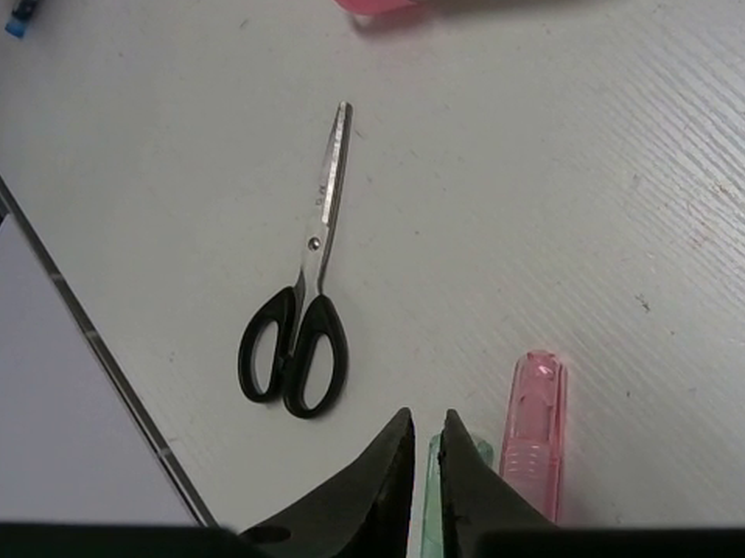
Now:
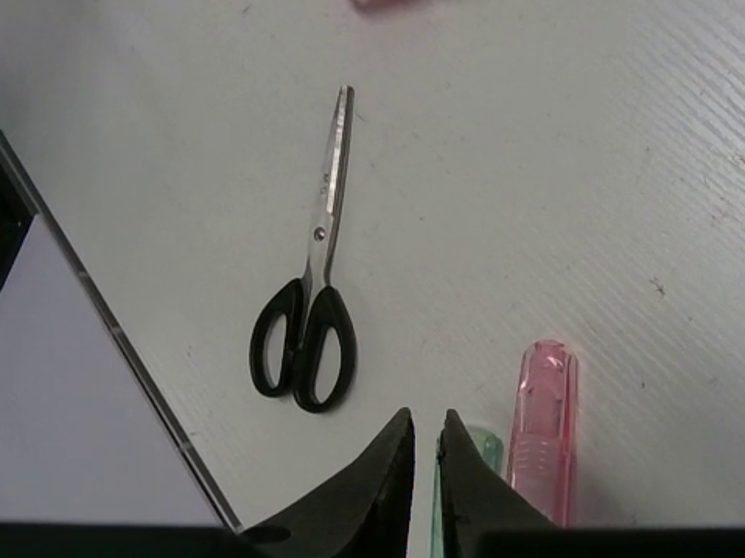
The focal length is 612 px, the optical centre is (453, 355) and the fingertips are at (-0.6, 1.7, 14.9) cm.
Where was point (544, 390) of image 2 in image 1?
[535, 397]
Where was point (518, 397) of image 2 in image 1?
[510, 404]
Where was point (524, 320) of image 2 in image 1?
[516, 332]
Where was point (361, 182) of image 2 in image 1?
[357, 195]
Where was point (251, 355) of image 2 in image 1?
[239, 361]
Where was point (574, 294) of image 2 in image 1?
[564, 308]
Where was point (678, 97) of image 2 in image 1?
[664, 130]
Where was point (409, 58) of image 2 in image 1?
[408, 80]
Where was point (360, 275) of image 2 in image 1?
[353, 285]
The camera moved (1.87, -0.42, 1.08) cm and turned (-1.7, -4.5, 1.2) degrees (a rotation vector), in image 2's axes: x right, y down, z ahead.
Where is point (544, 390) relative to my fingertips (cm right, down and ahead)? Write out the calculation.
In image 1: (535, 397)
Lens distortion: small
Corrected for the turn = (535, 397) rotated by (1.7, 4.5, -1.2) degrees = (585, 377)
Shift in x = 585 - 544 = 41 px
Pixels from centre = 585 - 453 = 132 px
Depth = (focal length * move right - pixels from centre * move ahead) / shift = (612 * 1.87 - 132 * 1.08) / 41 = (1144.44 - 142.56) / 41 = 1001.88 / 41 = 24.4 cm
Right of the camera = (x - centre x) * depth / focal length = (544 - 453) * 24.4 / 612 = 3.6 cm
Down from the camera = (y - centre y) * depth / focal length = (390 - 355) * 24.4 / 612 = 1.4 cm
From the fingertips = (right, down, depth) - fingertips = (3.6, 1.4, 24.4) - (-0.6, 1.7, 14.9) = (4.2, -0.3, 9.5) cm
Is that point where the fingertips would close? no
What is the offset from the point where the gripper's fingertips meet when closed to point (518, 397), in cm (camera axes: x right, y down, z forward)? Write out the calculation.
In image 1: (510, 404)
Lens distortion: small
Corrected for the turn = (510, 404) rotated by (1.7, 4.5, -1.2) degrees = (560, 384)
Shift in x = 560 - 518 = 42 px
Pixels from centre = 560 - 453 = 107 px
Depth = (focal length * move right - pixels from centre * move ahead) / shift = (612 * 1.87 - 107 * 1.08) / 42 = (1144.44 - 115.56) / 42 = 1028.88 / 42 = 24.5 cm
Right of the camera = (x - centre x) * depth / focal length = (518 - 453) * 24.5 / 612 = 2.6 cm
Down from the camera = (y - centre y) * depth / focal length = (397 - 355) * 24.5 / 612 = 1.7 cm
From the fingertips = (right, down, depth) - fingertips = (2.6, 1.7, 24.5) - (-0.6, 1.7, 14.9) = (3.2, 0.0, 9.6) cm
Is that point where the fingertips would close? no
